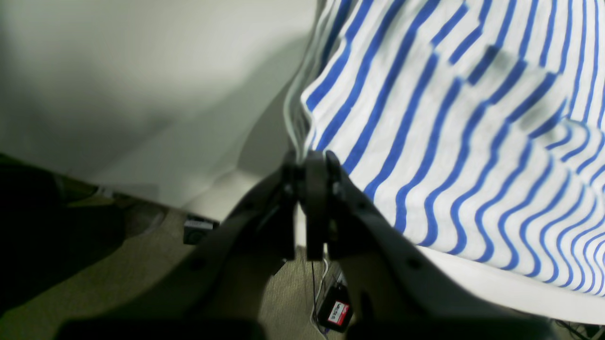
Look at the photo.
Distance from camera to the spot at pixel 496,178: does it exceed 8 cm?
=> yes
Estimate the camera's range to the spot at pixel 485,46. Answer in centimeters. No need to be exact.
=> 17
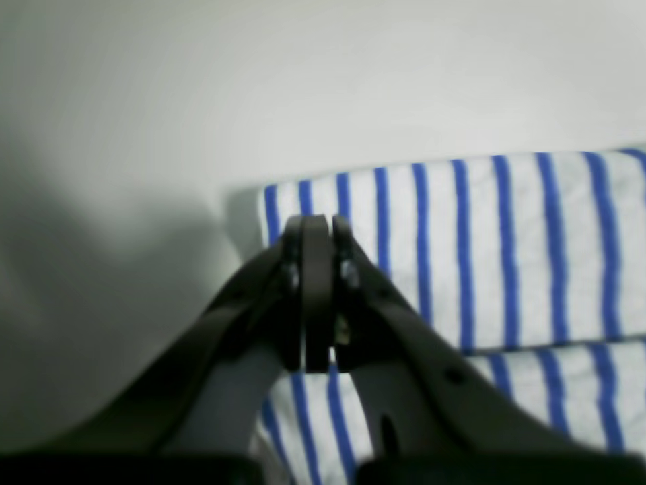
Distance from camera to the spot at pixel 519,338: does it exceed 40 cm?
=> no
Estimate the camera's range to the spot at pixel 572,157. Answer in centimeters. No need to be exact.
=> 17
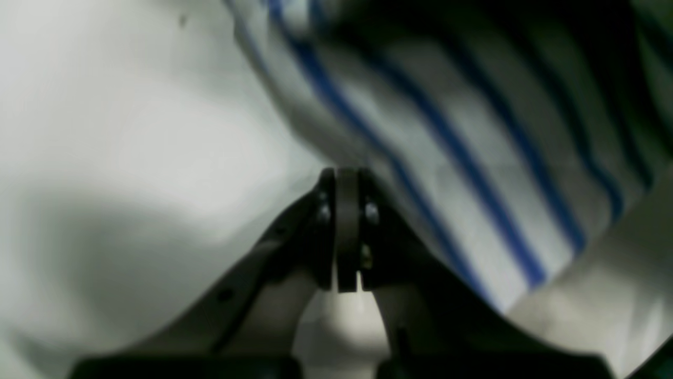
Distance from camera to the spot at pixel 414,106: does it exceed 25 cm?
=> no
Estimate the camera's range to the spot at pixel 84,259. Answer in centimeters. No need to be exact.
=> 11
